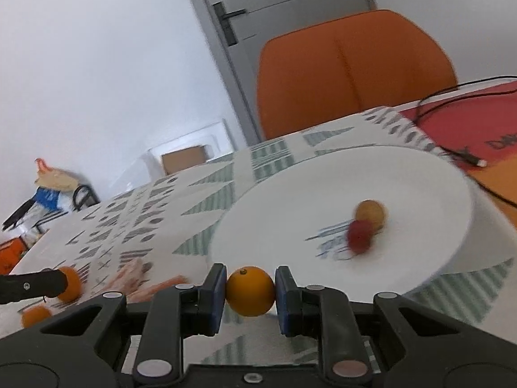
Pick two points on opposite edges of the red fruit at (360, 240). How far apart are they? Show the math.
Actual size ≈ 2.5 cm
Endpoints: (360, 220), (360, 254)
Size in the image = 254 − 220 = 34 px
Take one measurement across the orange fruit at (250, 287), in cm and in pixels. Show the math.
Actual size ≈ 1.9 cm
Endpoints: (250, 266), (250, 316)
Size in the image = 316 − 266 = 50 px
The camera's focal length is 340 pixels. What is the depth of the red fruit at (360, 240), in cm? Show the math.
Distance = focal length × actual size / size in the image = 340 × 2.5 / 34 = 25.0 cm
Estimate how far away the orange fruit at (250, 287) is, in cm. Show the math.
Distance = focal length × actual size / size in the image = 340 × 1.9 / 50 = 12.9 cm
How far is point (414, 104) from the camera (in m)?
0.505
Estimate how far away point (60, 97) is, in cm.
168.3
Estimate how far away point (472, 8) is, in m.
0.741
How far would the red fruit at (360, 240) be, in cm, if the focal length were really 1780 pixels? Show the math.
Distance = focal length × actual size / size in the image = 1780 × 2.5 / 34 = 130.9 cm
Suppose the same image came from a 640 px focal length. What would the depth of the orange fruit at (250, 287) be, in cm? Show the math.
Distance = focal length × actual size / size in the image = 640 × 1.9 / 50 = 24.3 cm
